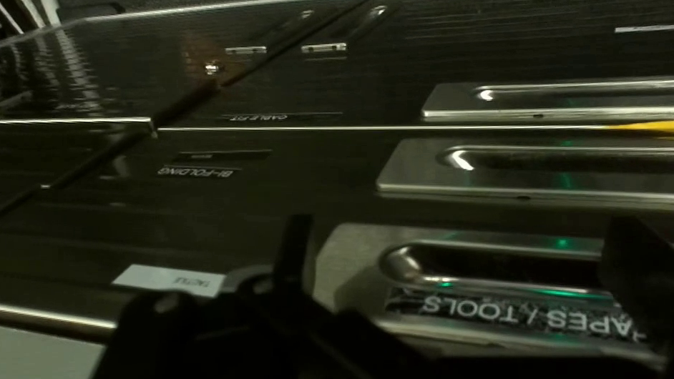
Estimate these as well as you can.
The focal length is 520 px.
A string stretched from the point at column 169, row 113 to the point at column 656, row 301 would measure 34.9 cm.
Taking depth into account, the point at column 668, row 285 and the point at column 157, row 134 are 32.6 cm apart.
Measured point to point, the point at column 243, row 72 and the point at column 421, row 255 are 31.8 cm apart.
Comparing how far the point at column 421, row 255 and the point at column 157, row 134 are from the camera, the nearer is the point at column 421, row 255.
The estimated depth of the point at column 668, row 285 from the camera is 12.2 cm.
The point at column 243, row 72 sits 46.3 cm from the camera.
